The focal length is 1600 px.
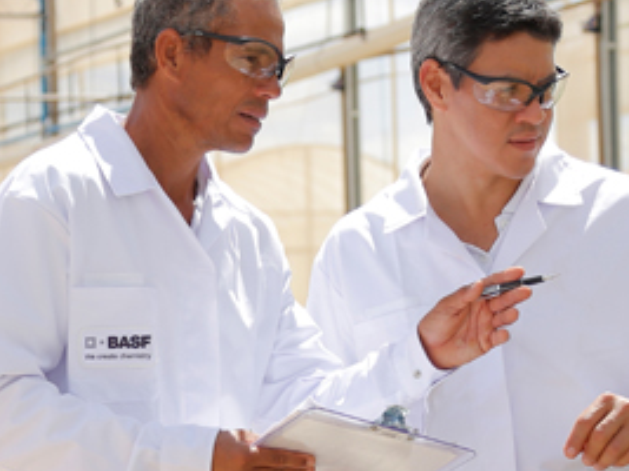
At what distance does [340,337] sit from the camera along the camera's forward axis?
2.43 metres

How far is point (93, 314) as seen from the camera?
2.14m

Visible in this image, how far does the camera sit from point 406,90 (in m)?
9.92

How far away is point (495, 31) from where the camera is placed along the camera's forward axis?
7.23ft

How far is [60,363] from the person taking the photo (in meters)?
2.17

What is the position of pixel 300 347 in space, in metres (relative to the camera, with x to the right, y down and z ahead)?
(-0.02, 0.17, 2.40)

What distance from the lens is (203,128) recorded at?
2263 mm

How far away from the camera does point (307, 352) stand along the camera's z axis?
238 cm

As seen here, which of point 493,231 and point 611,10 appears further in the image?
point 611,10

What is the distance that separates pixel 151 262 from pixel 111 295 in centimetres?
9

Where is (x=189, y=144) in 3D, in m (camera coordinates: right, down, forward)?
(-0.18, -0.13, 2.27)

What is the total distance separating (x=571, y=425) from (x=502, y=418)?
0.10 m

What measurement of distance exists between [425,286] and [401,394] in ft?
0.76

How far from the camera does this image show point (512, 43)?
86.8 inches

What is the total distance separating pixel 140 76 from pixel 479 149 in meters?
0.50

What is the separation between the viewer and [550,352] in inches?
86.5

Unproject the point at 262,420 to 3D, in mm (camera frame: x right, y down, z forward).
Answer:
(-75, 266, 2302)

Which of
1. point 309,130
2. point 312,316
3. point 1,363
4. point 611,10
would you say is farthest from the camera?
point 309,130

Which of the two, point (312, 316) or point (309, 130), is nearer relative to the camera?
point (312, 316)

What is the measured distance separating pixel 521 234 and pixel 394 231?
0.66ft

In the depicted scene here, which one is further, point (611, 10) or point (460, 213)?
point (611, 10)

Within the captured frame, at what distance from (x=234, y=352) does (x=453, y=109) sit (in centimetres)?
46

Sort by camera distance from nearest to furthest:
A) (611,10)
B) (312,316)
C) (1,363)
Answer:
1. (1,363)
2. (312,316)
3. (611,10)
